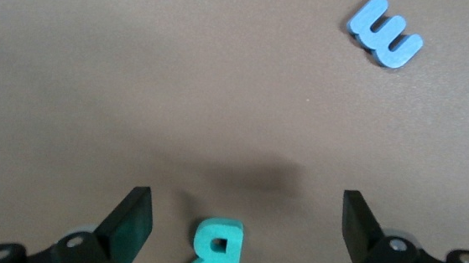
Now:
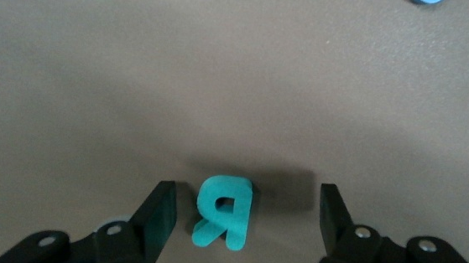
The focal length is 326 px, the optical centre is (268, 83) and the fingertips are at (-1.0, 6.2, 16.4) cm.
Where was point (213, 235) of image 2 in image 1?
out of view
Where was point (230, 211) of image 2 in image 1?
[223, 251]
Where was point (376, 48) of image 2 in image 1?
[351, 103]
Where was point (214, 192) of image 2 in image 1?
[209, 233]
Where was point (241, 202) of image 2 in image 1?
[233, 242]
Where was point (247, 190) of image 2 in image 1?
[238, 232]
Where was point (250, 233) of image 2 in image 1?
out of view
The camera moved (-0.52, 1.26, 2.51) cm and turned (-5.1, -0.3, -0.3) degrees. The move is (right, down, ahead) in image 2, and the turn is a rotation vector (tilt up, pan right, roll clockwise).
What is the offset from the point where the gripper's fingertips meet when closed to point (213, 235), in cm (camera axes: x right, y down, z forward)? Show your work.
Same point in image 1: out of view, so can't triangulate
Estimated depth ≈ 15.2 cm
Right of the camera = (x − centre x) × depth / focal length = (213 − 268) × 15.2 / 326 = -2.6 cm
Down from the camera = (y − centre y) × depth / focal length = (235 − 83) × 15.2 / 326 = 7.1 cm
From the fingertips = (right, down, depth) − fingertips = (-2.6, 7.1, 15.2) − (-1.0, 6.2, 16.4) = (-1.6, 0.9, -1.2) cm
Between the fingers? yes
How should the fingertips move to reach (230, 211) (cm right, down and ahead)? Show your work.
Same point in image 1: (223, 251)
Lens distortion: small
With the camera's turn undone = (223, 251) rotated by (5.1, 0.3, 0.3) degrees = (226, 215)
Disparity in x = 226 − 230 = -4 px, too small to triangulate
Estimated depth ≈ 15.1 cm
Right of the camera = (x − centre x) × depth / focal length = (230 − 268) × 15.1 / 326 = -1.8 cm
Down from the camera = (y − centre y) × depth / focal length = (211 − 83) × 15.1 / 326 = 5.9 cm
From the fingertips = (right, down, depth) − fingertips = (-1.8, 5.9, 15.1) − (-1.0, 6.2, 16.4) = (-0.8, -0.3, -1.3) cm
Between the fingers? yes
